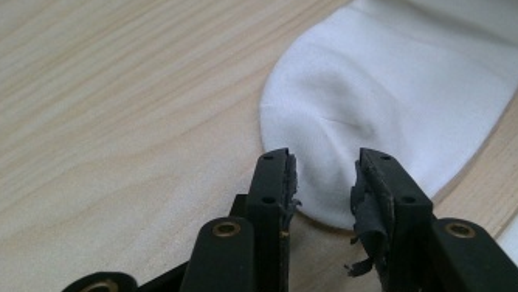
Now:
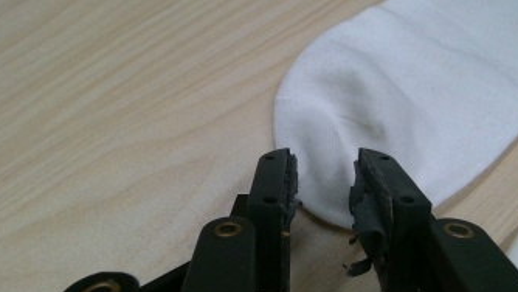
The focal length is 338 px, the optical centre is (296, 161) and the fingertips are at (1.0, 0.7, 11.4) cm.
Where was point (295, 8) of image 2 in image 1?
[268, 16]
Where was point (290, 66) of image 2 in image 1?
[270, 72]
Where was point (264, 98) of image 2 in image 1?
[245, 107]
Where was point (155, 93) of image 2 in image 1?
[130, 103]
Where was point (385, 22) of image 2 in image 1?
[357, 21]
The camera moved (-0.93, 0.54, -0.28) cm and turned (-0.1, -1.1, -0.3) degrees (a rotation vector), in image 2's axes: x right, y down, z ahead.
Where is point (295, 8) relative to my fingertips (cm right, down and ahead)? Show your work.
Match in image 1: (268, 16)
Lens distortion: small
With the camera's turn undone = (268, 16) rotated by (0.1, 1.1, 0.3) degrees = (275, 15)
Disparity in x = 275 − 295 = -20 px
Pixels from centre = 275 − 296 = -21 px
Depth = (focal length × move right − pixels from centre × move ahead) ÷ disparity = (338 × (-0.93) − (-21) × (-0.28)) ÷ (-20) = (-314.34 − 5.88) ÷ (-20) = -320.22 ÷ (-20) = 16.0 cm
Right of the camera = (x − centre x) × depth ÷ focal length = (295 − 296) × 16.0 ÷ 338 = 0.0 cm
Down from the camera = (y − centre y) × depth ÷ focal length = (8 − 161) × 16.0 ÷ 338 = -7.2 cm
Offset = (right, down, depth) − fingertips = (0.0, -7.2, 16.0) − (1.0, 0.7, 11.4) = (-1.0, -7.9, 4.6) cm
Between the fingers? no
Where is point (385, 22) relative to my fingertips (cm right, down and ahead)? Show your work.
Match in image 1: (357, 21)
Lens distortion: small
With the camera's turn undone = (357, 21) rotated by (0.1, 1.1, 0.3) degrees = (365, 20)
Disparity in x = 365 − 385 = -20 px
Pixels from centre = 365 − 296 = 69 px
Depth = (focal length × move right − pixels from centre × move ahead) ÷ disparity = (338 × (-0.93) − 69 × (-0.28)) ÷ (-20) = (-314.34 − (-19.32)) ÷ (-20) = -295.02 ÷ (-20) = 14.8 cm
Right of the camera = (x − centre x) × depth ÷ focal length = (385 − 296) × 14.8 ÷ 338 = 3.9 cm
Down from the camera = (y − centre y) × depth ÷ focal length = (22 − 161) × 14.8 ÷ 338 = -6.1 cm
Offset = (right, down, depth) − fingertips = (3.9, -6.1, 14.8) − (1.0, 0.7, 11.4) = (2.9, -6.8, 3.4) cm
Between the fingers? no
